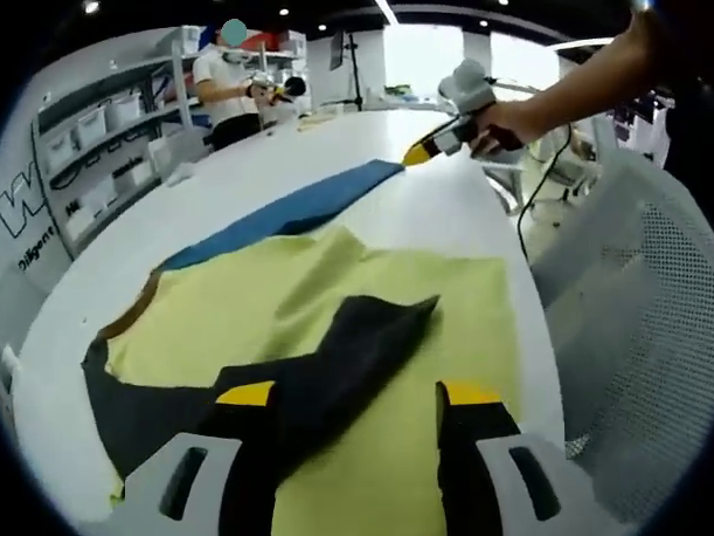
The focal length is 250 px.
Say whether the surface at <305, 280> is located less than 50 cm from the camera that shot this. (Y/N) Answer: Y.
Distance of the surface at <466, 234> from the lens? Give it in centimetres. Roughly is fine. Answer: 26 cm.
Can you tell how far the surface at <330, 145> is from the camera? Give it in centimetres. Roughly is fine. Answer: 67 cm.
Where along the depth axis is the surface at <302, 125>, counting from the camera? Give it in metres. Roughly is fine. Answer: 1.19 m.
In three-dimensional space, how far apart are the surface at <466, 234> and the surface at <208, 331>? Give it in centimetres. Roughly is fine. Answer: 28 cm.
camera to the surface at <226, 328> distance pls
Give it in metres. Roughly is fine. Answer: 0.19 m.
